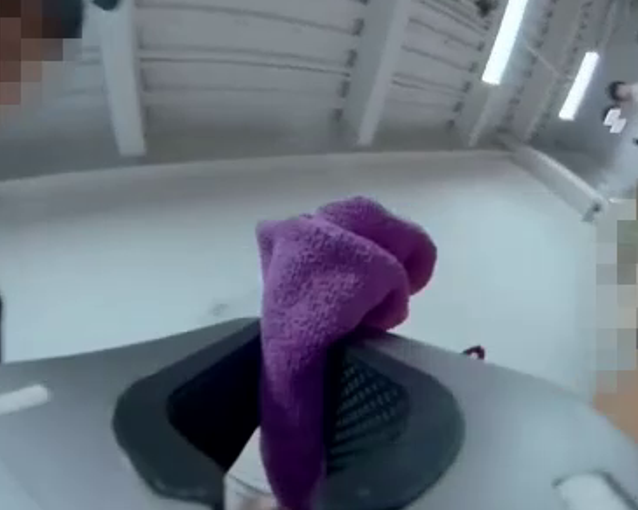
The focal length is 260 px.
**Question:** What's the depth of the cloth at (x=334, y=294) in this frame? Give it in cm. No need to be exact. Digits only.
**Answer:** 9

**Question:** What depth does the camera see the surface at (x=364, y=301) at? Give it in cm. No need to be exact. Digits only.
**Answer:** 9

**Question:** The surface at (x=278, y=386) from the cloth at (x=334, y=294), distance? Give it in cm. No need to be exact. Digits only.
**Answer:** 4

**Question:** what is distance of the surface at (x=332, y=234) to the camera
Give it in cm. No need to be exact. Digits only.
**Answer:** 9

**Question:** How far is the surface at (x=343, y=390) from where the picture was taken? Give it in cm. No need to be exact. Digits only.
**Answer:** 9

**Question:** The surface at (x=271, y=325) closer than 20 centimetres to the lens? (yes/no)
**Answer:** Yes.

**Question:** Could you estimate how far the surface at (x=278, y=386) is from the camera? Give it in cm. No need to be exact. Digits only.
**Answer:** 9

